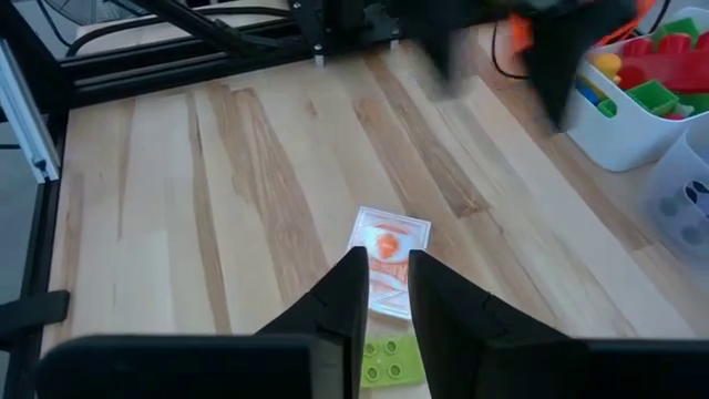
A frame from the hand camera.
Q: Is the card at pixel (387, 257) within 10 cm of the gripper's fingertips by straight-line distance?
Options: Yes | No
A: No
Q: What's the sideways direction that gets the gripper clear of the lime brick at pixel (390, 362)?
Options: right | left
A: left
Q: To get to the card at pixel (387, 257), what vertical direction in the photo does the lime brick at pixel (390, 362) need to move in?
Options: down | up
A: up
